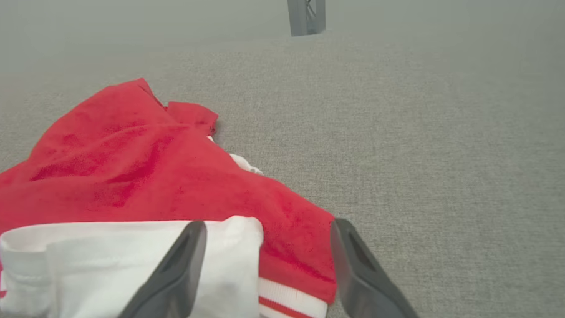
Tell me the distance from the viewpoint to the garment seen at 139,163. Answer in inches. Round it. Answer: 7 inches
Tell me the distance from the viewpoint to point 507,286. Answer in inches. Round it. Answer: 6 inches
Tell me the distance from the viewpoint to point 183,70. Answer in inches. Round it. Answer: 14 inches
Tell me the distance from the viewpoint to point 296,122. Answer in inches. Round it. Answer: 10 inches
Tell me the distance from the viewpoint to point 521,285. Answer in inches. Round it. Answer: 6 inches
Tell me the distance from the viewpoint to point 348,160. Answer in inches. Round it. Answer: 8 inches
